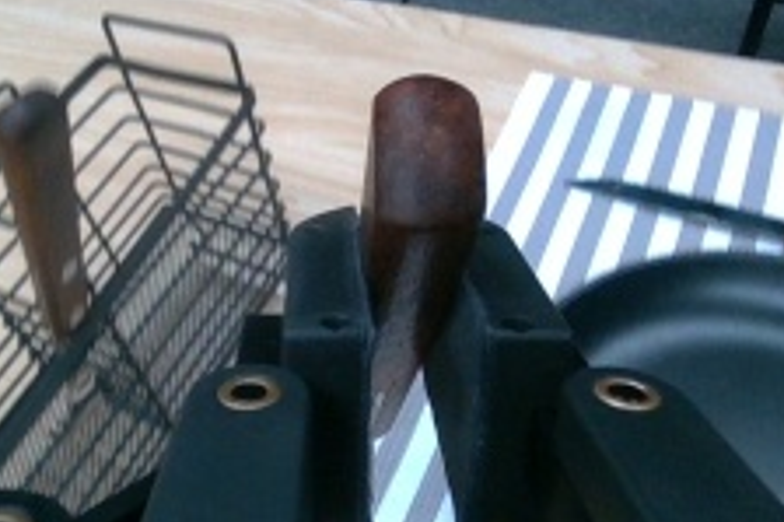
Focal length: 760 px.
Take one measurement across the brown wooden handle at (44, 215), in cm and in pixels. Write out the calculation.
Actual span ≈ 1.5 cm
Opposite edges: (17, 220), (76, 210)
Span in pixels = √((76 - 17)² + (220 - 210)²) = 60 px
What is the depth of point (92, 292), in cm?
23.8
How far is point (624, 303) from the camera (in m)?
0.330
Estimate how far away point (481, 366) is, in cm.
7.8
